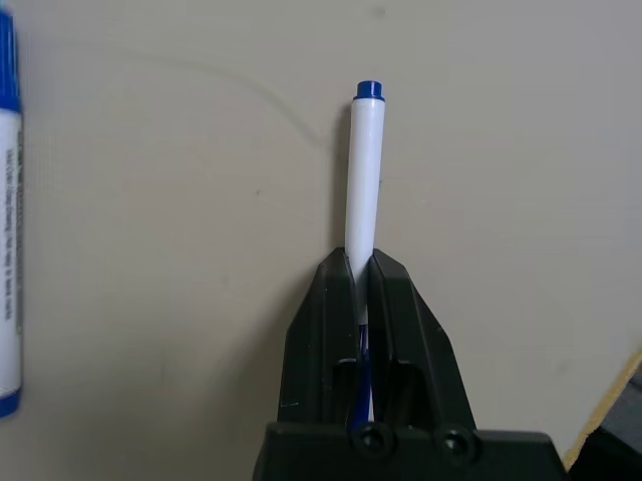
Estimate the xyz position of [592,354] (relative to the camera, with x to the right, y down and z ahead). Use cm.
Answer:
(8.8, 3.6, 12.7)

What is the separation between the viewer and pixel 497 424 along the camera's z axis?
13.0cm

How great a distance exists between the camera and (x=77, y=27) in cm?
12.5

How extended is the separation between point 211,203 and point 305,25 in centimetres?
6.4

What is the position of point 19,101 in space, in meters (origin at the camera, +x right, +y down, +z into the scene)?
(-0.097, -0.046, 0.127)

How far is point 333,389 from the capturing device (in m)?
0.076

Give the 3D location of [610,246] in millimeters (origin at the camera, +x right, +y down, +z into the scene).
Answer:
(92, 1, 124)

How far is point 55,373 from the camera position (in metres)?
0.135

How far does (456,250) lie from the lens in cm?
12.6

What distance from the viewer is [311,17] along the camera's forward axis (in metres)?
0.122

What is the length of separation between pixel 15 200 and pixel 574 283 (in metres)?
0.184

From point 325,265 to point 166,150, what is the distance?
0.065 m

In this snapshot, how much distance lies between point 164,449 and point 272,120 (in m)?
0.118

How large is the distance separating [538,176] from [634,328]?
0.058 meters

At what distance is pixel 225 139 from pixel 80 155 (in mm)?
48

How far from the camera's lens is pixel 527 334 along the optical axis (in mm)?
127

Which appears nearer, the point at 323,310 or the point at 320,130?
the point at 323,310

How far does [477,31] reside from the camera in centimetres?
12.1

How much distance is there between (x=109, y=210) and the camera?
129 mm

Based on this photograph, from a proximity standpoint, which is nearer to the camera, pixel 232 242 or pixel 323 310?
pixel 323 310
